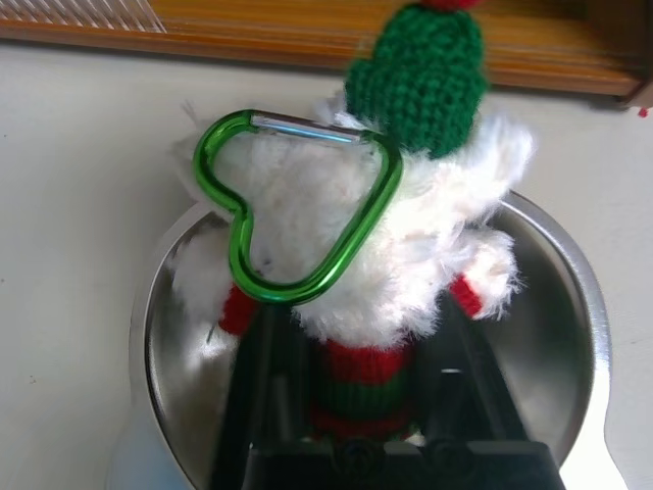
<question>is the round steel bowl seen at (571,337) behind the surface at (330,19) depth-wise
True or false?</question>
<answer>false</answer>
